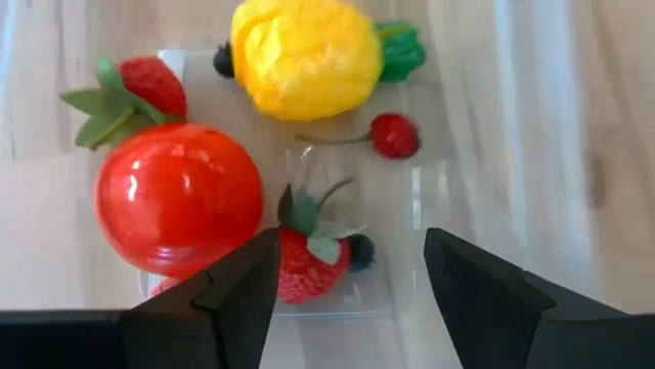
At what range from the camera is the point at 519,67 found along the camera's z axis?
0.171m

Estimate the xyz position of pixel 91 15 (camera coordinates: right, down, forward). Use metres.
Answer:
(-0.114, -0.082, 0.156)

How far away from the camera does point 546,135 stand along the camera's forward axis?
0.168m

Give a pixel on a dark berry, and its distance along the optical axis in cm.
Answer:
[358,251], 14.4 cm

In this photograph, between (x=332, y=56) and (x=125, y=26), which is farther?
(x=125, y=26)

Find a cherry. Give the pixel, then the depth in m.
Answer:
(394, 135), 0.147 m

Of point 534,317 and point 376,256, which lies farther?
point 376,256

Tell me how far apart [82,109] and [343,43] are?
10.0 centimetres

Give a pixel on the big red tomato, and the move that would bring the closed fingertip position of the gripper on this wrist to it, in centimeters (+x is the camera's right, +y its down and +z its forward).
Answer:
(175,195), offset (-5.8, -1.7, -0.7)

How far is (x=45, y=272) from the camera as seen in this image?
0.464 ft

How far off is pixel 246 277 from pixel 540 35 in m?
0.194

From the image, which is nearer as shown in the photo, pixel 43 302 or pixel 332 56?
pixel 332 56

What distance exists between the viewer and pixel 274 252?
0.094 meters

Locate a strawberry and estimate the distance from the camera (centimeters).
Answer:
(307, 260), 13.0 centimeters

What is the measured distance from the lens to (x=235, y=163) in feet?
0.376

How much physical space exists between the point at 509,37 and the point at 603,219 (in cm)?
10.5

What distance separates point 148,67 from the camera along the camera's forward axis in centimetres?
12.8

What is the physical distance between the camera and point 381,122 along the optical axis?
152mm

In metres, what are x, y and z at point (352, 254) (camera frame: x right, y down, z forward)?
(0.010, 0.029, 0.142)

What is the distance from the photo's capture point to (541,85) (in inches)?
6.73

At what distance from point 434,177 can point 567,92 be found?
87 mm
